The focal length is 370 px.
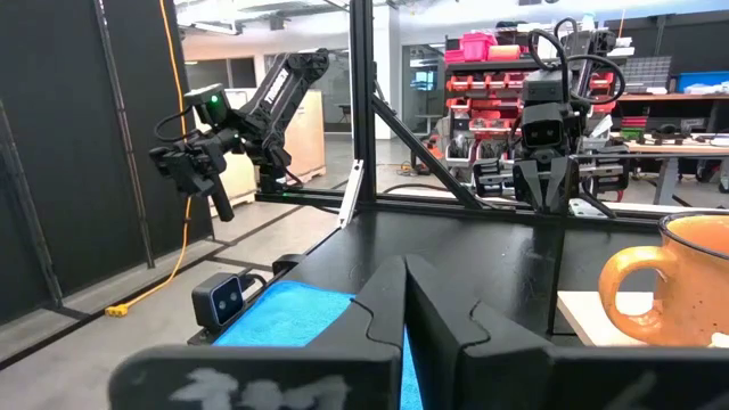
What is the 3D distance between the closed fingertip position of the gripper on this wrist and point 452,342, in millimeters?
49

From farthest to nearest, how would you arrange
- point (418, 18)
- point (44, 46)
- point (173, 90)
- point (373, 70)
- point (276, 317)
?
point (418, 18), point (173, 90), point (44, 46), point (373, 70), point (276, 317)

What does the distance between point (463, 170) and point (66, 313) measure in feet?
7.24

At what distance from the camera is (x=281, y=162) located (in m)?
0.81

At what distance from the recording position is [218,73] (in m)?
4.35

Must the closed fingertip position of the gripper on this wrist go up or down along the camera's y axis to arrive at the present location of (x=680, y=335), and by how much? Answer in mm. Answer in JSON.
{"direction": "down", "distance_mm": 70}

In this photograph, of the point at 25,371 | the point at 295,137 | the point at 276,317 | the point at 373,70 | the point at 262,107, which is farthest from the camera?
the point at 295,137

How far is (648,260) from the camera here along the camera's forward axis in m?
0.25

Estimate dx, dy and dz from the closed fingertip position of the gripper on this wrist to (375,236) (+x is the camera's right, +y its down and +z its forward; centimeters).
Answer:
(0.6, 3.4, 51.7)

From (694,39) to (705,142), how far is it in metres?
2.01

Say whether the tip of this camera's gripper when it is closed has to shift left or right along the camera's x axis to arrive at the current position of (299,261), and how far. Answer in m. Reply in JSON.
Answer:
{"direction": "left", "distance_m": 0.108}

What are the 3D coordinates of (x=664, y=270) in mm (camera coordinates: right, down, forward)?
(207, 45, 250)

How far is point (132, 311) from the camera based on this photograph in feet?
5.79

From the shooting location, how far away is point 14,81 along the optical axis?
1643 millimetres

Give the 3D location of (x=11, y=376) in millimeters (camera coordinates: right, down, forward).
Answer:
(-1343, 649, 1377)

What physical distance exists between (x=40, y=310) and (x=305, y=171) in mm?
2372

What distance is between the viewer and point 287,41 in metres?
4.42

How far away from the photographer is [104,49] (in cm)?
197.6

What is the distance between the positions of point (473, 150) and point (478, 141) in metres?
0.06

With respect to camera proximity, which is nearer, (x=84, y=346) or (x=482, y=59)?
(x=84, y=346)

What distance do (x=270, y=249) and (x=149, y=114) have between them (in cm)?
110.6

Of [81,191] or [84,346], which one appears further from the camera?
[81,191]

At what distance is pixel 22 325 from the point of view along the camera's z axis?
1677 millimetres

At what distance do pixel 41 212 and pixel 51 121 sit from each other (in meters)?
0.45

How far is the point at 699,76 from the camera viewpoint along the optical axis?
314.4cm

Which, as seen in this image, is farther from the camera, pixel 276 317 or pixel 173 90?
pixel 173 90

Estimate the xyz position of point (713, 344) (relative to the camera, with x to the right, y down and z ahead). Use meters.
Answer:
(0.168, 0.067, 0.175)
